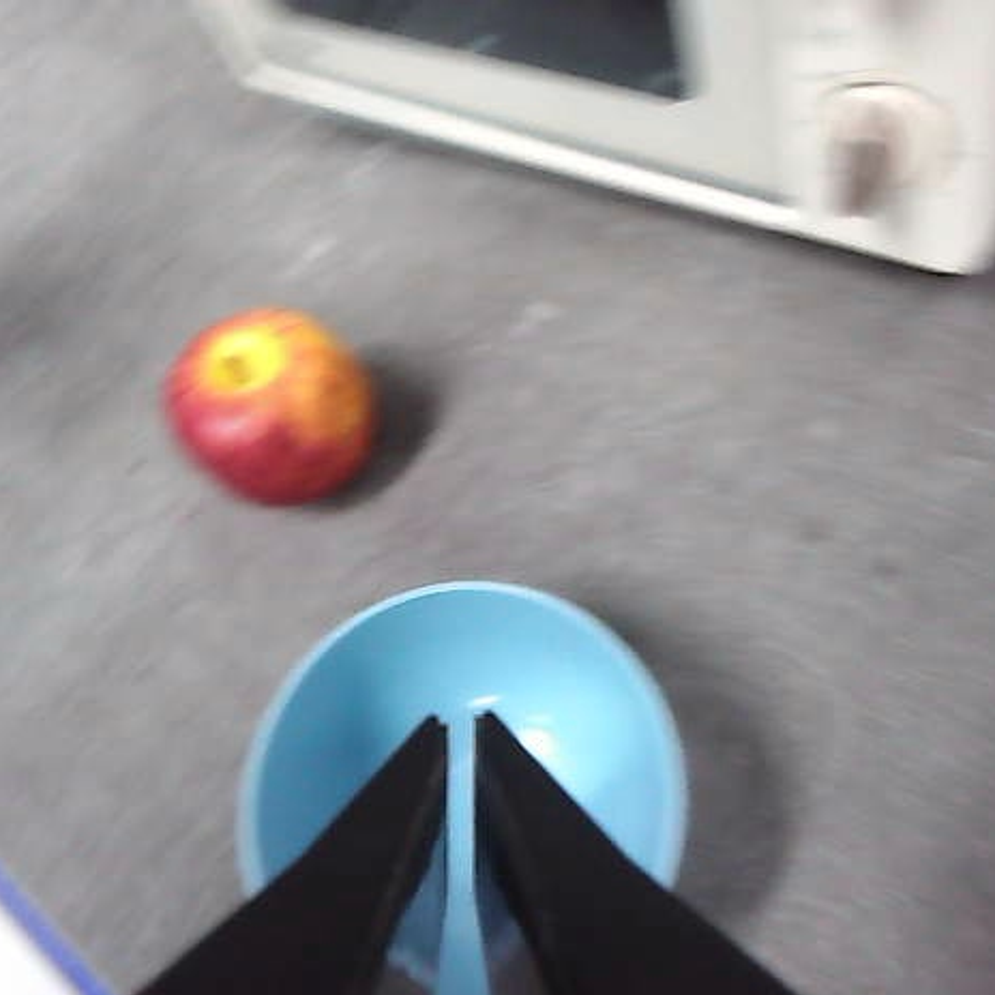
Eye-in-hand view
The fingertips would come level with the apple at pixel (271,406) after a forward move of 22.5 cm.
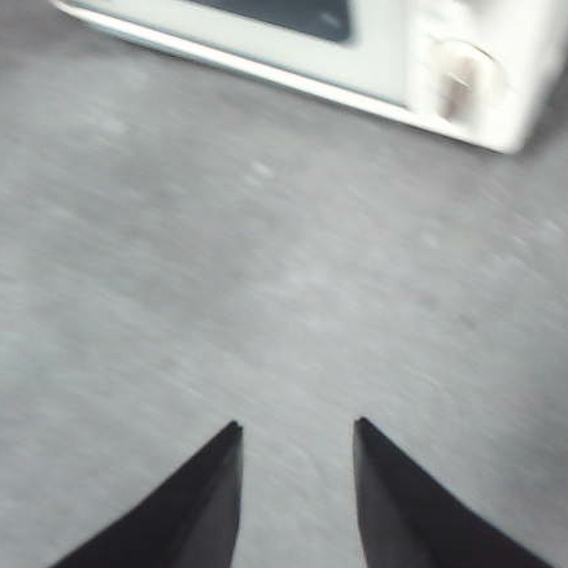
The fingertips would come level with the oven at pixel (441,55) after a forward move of 22.1 cm.
